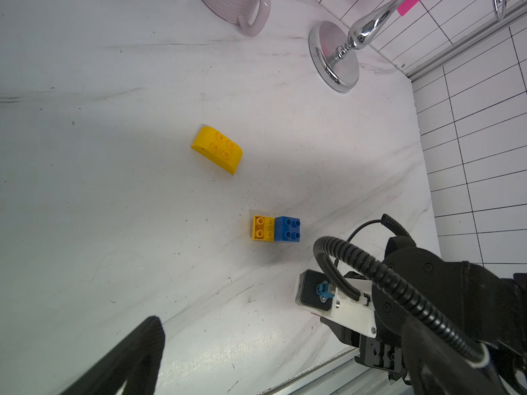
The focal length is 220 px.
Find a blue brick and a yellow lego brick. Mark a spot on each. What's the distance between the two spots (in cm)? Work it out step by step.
Blue brick: pixel (285, 224), depth: about 30.7 cm
Yellow lego brick: pixel (212, 143), depth: about 28.6 cm
Difference across the image: about 13.6 cm
Depth difference = 30.7 - 28.6 = 2.1 cm
Total distance = sqrt(difference across the image^2 + depth difference^2) = sqrt(13.6^2 + 2.1^2) = 13.8 cm
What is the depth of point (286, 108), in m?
0.40
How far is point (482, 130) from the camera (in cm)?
66.5
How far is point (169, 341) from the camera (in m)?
0.24
